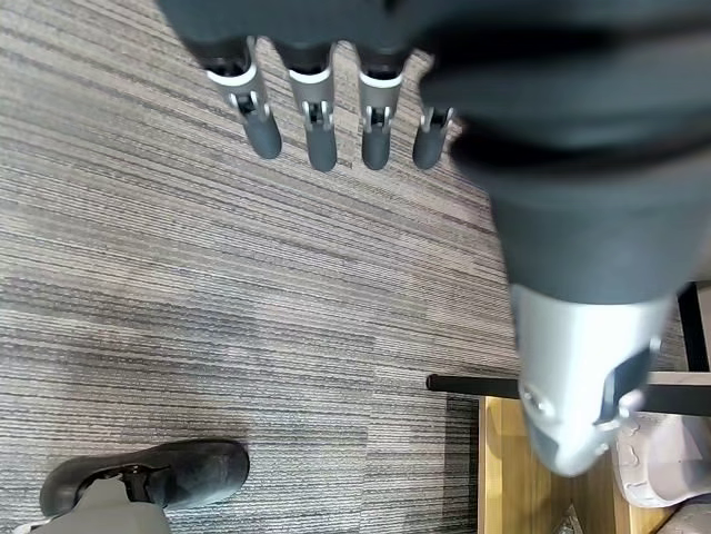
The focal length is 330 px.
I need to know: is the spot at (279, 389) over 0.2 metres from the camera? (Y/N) Y.
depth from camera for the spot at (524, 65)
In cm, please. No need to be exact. About 5 centimetres.
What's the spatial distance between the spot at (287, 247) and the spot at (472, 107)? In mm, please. About 464 millimetres.
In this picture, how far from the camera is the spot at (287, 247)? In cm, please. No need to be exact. About 50 centimetres.
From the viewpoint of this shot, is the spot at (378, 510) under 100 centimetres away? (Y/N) Y.
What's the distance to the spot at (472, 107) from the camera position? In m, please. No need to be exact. About 0.06 metres.
